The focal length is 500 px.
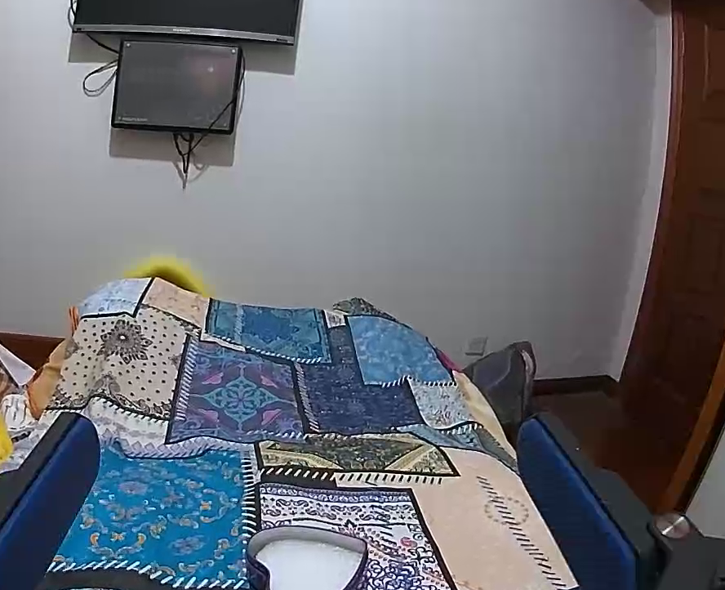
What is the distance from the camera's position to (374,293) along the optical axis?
72.37 inches

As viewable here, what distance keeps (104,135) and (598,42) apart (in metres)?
1.999

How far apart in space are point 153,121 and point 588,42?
1.754 m

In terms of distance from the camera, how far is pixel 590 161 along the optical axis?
1939 mm

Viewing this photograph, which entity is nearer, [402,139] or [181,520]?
[181,520]

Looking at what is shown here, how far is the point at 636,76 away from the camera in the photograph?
190.1 centimetres

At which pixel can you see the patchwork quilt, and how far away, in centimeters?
(161,499), 44.2 centimeters

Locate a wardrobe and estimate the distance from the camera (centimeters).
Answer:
(707, 205), 172.2 centimeters

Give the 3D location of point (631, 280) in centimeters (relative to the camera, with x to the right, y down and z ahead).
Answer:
(131.0, -5.7, 218.5)

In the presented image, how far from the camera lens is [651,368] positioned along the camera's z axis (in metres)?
2.005

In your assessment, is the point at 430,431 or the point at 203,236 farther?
the point at 203,236

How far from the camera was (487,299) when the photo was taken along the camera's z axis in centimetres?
198.4

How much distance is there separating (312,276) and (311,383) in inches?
35.14

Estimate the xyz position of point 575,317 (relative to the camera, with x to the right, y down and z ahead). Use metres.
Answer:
(0.982, 0.108, 2.155)

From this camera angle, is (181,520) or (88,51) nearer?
(181,520)

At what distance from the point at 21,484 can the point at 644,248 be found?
248.8cm

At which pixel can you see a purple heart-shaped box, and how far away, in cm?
(307, 577), 35.8 cm

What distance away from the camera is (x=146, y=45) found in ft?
4.304

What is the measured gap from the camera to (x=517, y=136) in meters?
1.812

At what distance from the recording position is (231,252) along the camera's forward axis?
1.650 meters
